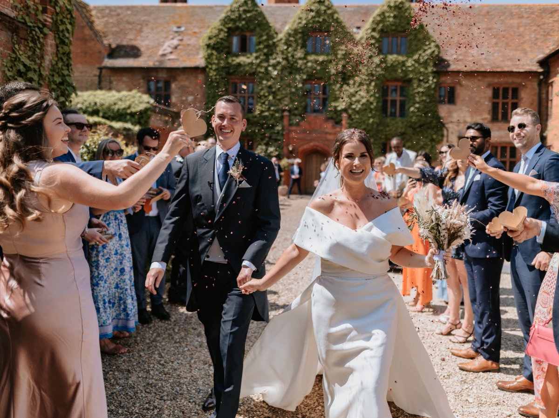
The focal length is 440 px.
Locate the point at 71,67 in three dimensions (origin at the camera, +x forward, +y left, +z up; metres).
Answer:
(7.16, 3.37, 2.30)

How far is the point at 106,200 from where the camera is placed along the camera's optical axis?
83.4 inches

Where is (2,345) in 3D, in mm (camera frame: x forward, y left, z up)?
(2400, 1502, -741)

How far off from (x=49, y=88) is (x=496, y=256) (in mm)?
6604

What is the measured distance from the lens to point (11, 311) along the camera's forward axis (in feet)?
7.66

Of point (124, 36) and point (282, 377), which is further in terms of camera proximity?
point (124, 36)

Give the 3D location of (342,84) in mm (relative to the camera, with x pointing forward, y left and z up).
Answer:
(22938, -3246, 6481)

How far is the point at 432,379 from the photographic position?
3.42 metres

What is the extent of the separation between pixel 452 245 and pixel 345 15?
2617cm

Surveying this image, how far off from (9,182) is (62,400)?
3.90ft

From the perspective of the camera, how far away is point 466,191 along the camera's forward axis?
4.96 metres

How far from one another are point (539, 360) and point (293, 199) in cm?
1999

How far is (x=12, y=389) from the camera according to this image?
93.7 inches

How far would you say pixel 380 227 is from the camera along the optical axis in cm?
316

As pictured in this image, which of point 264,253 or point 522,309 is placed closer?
point 264,253

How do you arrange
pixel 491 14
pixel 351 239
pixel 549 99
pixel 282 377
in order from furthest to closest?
pixel 491 14, pixel 549 99, pixel 282 377, pixel 351 239

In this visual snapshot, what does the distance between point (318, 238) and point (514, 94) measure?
2437 cm

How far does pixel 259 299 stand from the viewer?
11.4 feet

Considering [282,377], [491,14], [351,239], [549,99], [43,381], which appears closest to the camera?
[43,381]

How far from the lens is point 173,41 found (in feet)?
83.1

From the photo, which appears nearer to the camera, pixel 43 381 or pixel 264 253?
pixel 43 381

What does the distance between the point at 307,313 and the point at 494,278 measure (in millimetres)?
2346

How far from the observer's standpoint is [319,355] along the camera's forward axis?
333cm
